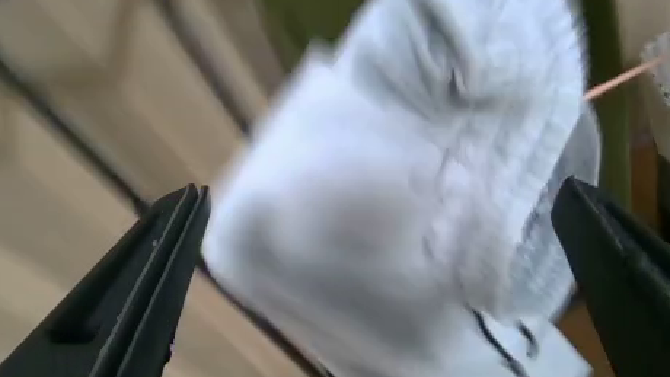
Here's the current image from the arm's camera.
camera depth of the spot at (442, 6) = 20.9 cm
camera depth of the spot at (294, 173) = 22.1 cm
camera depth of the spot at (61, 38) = 66.4 cm
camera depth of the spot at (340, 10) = 66.3 cm
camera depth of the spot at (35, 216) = 73.7 cm
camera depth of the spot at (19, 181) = 71.5 cm
